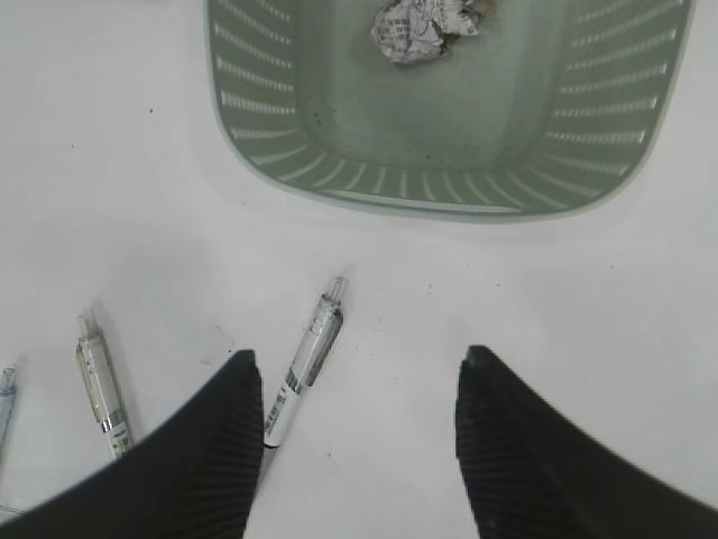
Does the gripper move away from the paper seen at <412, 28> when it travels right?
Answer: no
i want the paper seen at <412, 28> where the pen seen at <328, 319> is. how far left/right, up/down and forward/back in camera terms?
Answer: 3.9 centimetres to the left, 13.3 centimetres down, 3.5 centimetres forward
